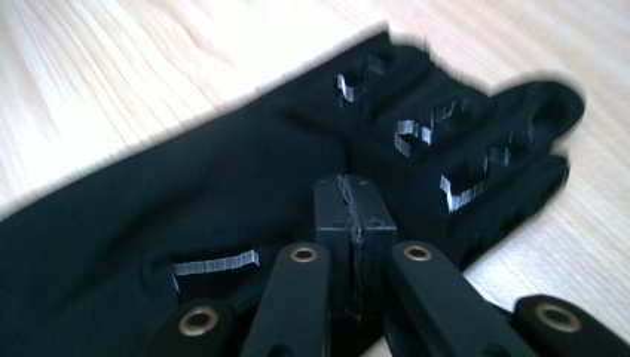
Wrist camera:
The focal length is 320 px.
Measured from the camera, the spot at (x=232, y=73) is 147 millimetres away.
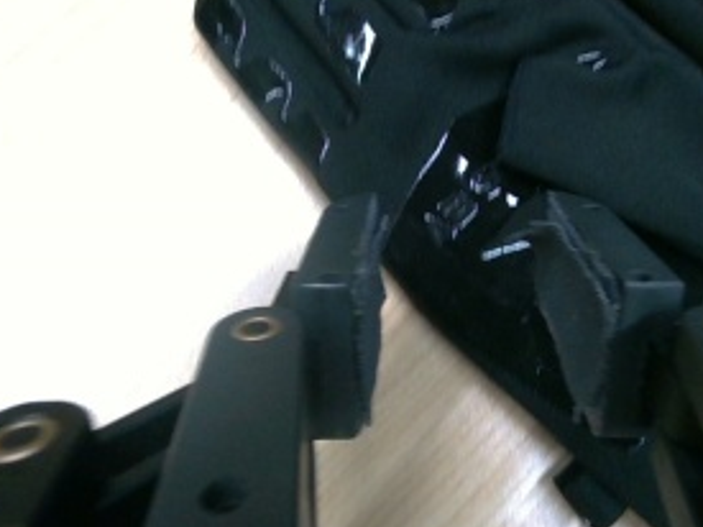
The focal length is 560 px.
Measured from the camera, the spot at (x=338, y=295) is 76 millimetres away.
